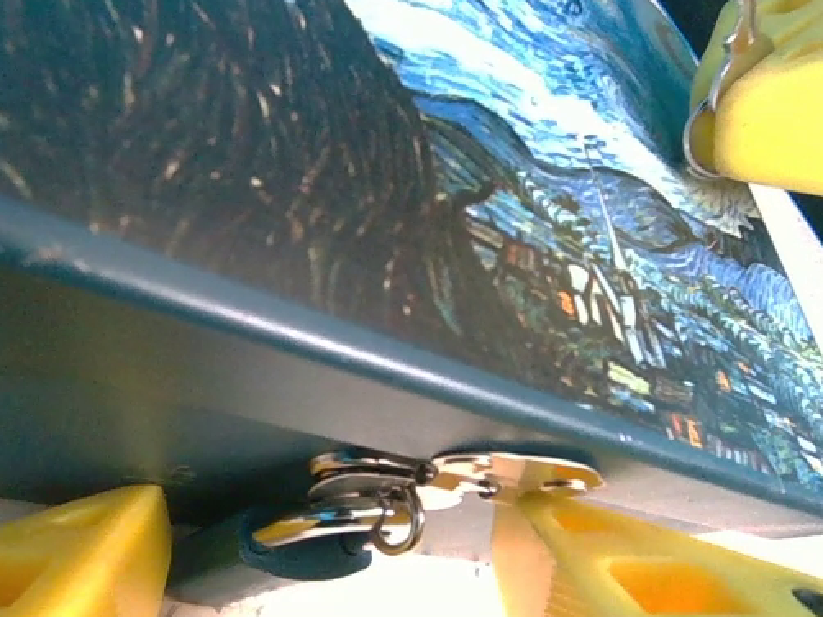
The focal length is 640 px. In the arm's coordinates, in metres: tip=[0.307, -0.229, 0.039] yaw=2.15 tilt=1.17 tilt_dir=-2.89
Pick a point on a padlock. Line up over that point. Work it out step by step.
Padlock: at (346, 509)
Where the gripper would land: (329, 521)
Gap right in the image: about -0.006 m (measured parallel to the ground, though from here the point appears right of the landing spot)
Gap up in the image: about -0.001 m
Image right, in the arm's axes = (cos(yaw), sin(yaw)) = (cos(2.15), sin(2.15)) = (-0.547, 0.837)
Image up, in the arm's axes = (-sin(yaw), cos(yaw)) = (-0.837, -0.547)
Move = gap right * image right + gap up * image up = -0.006 * (-0.547, 0.837) + (-0.001) * (-0.837, -0.547) = (0.004, -0.004) m
Goal = tip + move = (0.307, -0.229) + (0.004, -0.004) = (0.311, -0.233) m
Distance to move = sqrt(0.004^2 + (-0.004)^2) = 0.006 m
Lined up to begin with (within 0.02 m)? 0.006 < 0.02, so yes
